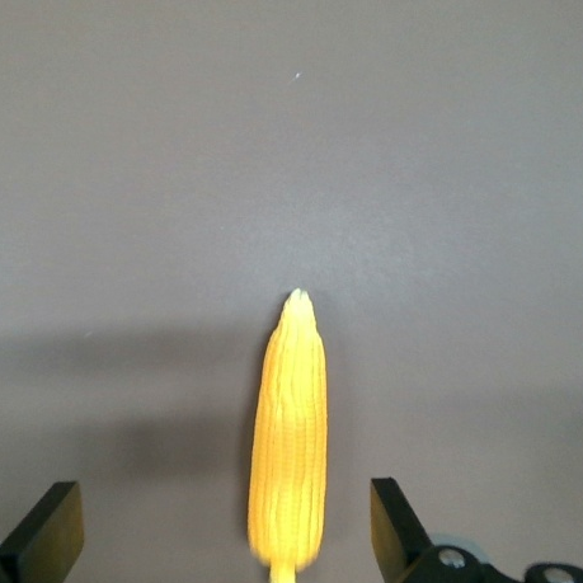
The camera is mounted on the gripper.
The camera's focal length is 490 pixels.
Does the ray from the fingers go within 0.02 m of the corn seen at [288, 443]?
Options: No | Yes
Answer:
No
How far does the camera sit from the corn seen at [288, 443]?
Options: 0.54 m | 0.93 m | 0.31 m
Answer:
0.31 m
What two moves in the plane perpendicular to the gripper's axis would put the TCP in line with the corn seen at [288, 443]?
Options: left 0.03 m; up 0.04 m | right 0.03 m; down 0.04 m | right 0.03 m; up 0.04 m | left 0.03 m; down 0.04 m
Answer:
right 0.03 m; down 0.04 m
